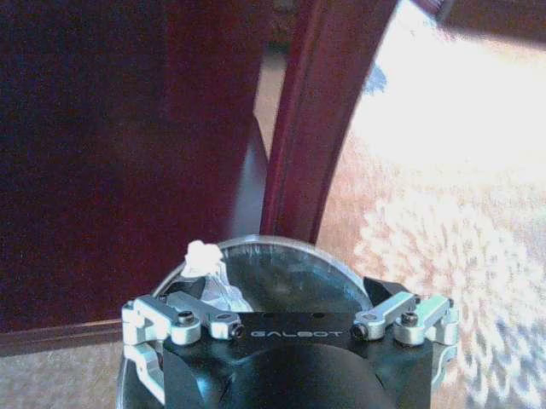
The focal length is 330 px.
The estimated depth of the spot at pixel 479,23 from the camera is 63.1 in.
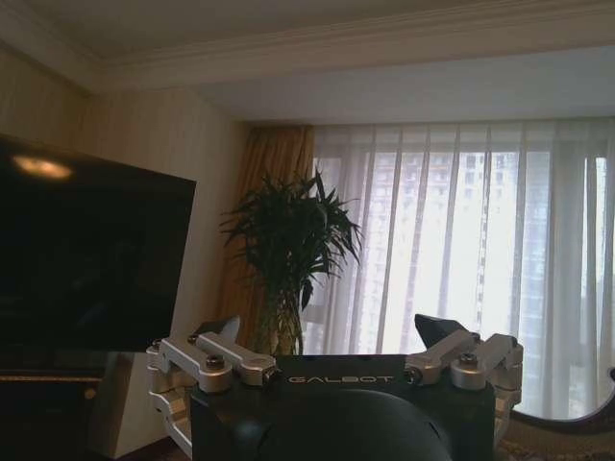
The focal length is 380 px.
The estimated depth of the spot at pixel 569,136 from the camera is 89.3 in.
